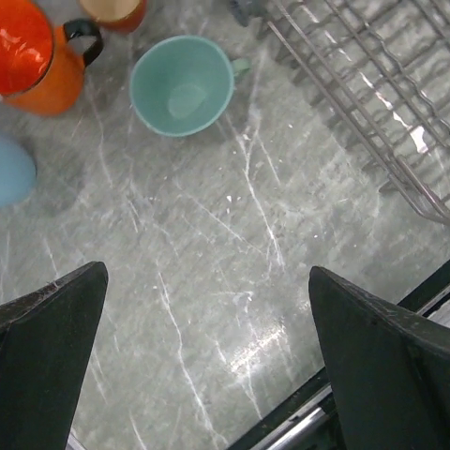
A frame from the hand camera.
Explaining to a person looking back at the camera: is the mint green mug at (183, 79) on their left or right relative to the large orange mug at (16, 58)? left
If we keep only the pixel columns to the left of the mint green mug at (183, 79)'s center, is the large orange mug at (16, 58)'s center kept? yes
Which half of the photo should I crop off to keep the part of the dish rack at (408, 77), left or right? left
